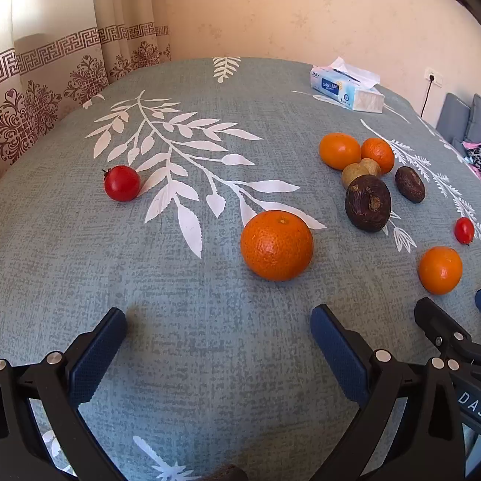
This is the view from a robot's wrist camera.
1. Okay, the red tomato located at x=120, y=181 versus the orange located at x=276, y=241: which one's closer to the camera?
the orange
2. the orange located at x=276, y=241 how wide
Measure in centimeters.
about 3.8 centimeters
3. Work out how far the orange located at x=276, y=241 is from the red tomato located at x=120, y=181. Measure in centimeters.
about 11.8 centimeters
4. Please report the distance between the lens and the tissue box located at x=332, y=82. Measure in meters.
about 0.288 meters
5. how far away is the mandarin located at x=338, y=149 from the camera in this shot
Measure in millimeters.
about 163 millimeters
